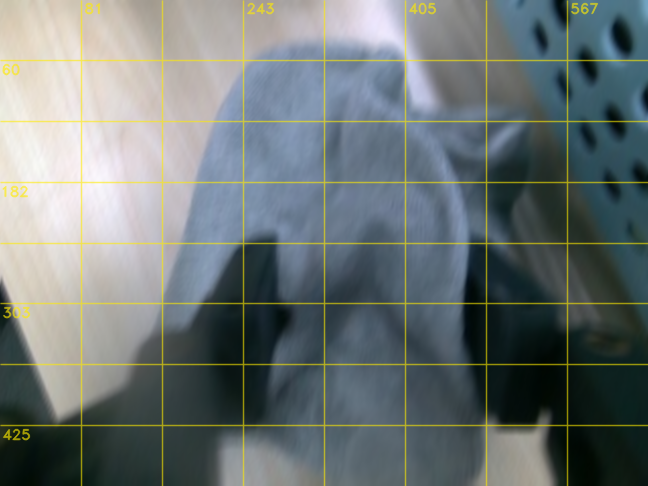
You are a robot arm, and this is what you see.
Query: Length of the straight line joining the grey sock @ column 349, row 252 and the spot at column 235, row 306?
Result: Approximately 3.9 cm
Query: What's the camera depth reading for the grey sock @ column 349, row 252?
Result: Approximately 10.8 cm
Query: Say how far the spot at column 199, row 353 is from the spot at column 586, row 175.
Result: Approximately 12.1 cm
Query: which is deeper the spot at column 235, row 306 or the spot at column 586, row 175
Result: The spot at column 586, row 175
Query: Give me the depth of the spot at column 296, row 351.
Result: Approximately 11.5 cm
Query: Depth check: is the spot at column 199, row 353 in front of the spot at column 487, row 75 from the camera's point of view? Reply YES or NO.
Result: YES
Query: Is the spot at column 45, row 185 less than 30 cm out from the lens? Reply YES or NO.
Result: YES
